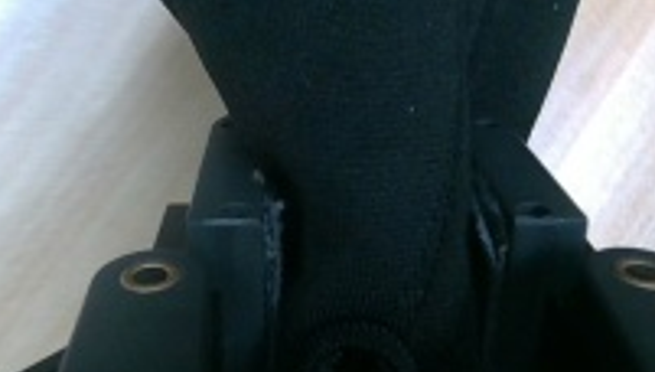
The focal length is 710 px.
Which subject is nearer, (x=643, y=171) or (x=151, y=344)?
(x=151, y=344)

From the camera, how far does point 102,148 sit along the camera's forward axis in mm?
177

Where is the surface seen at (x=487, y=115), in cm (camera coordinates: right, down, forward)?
(2.4, -1.1, 10.8)

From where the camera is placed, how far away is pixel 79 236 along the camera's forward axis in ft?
0.569

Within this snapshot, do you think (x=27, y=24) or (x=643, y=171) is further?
(x=643, y=171)

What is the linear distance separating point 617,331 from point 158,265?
0.047 meters

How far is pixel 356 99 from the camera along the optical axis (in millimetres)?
83

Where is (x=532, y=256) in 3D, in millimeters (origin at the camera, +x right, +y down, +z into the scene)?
(24, 8, 82)

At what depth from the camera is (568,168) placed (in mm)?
202

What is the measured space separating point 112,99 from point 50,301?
52 millimetres

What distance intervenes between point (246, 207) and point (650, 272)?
0.046 m

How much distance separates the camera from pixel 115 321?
6.8 cm

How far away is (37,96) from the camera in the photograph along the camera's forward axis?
17.5 centimetres

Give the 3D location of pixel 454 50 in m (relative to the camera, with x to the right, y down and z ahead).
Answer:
(0.015, -0.016, 0.086)

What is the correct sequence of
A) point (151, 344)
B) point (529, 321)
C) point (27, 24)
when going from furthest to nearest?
1. point (27, 24)
2. point (529, 321)
3. point (151, 344)

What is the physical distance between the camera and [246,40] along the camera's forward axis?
8.4cm

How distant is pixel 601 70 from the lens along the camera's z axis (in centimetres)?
20.8

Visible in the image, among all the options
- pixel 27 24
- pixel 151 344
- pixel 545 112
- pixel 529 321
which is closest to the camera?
pixel 151 344

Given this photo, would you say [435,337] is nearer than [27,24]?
Yes

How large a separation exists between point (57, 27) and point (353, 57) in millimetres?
122

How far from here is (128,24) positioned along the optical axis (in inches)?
7.15

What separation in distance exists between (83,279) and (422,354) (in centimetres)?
11.4

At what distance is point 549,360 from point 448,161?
2.6 centimetres
